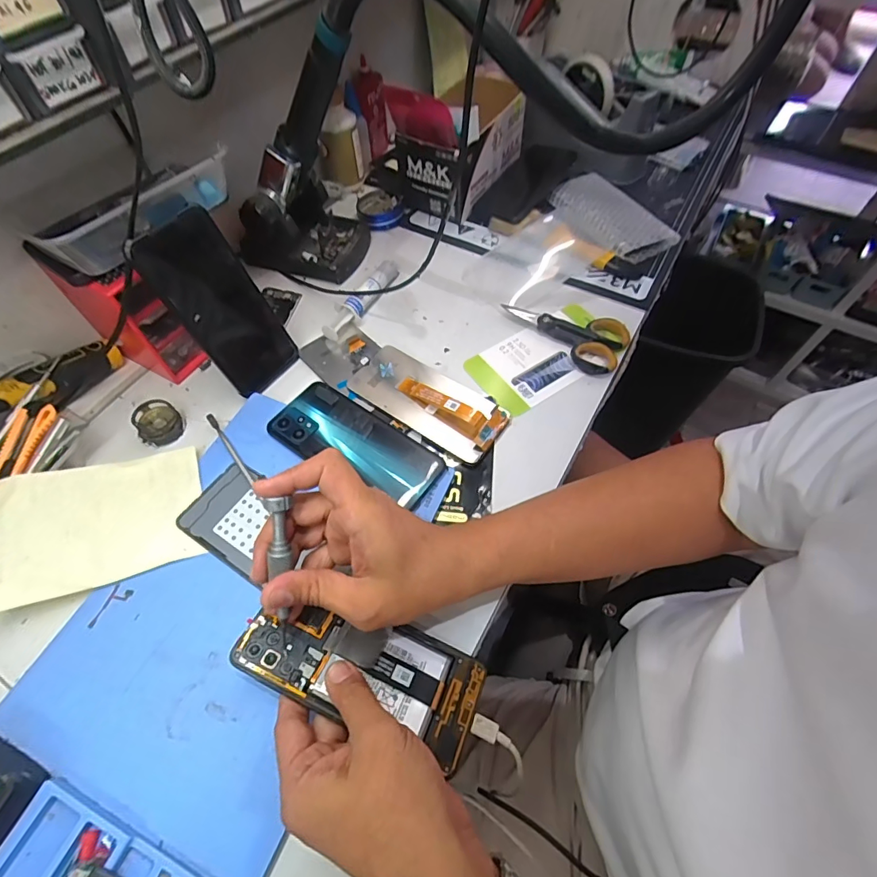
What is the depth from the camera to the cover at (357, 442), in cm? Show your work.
Edge pixels: (287, 404), (426, 492)
Actual size across the line of sight ≈ 15.2 cm
Size in pixels = √((426 − 287)² + (492 − 404)²) = 165 px
Focal length ≈ 460 px
Depth = focal length × actual size ÷ size in pixels = 460 × 15.2 ÷ 165 = 42.4 cm
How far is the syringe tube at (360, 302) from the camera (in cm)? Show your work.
Edge pixels: (393, 262), (328, 339)
Actual size across the line of sight ≈ 11.6 cm
Size in pixels = √((393 − 328)² + (339 − 262)²) = 101 px
Depth = focal length × actual size ÷ size in pixels = 460 × 11.6 ÷ 101 = 52.8 cm
